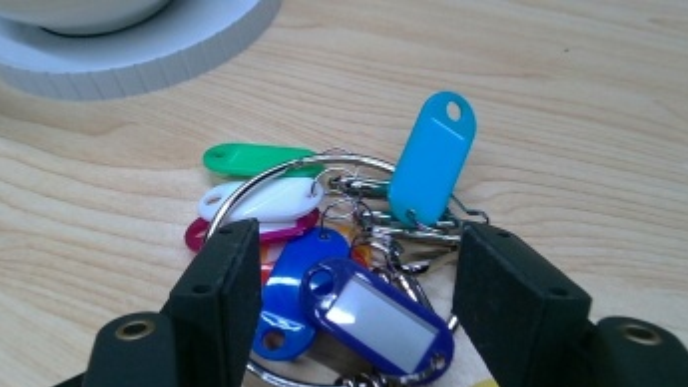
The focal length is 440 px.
- Does the glossy white bowl at (96, 20) come before or after the image centre in a right-to-left scan?
- After
- Poking the glossy white bowl at (96, 20) so it moves away from the image's vertical centre line: left or right side?
- Right
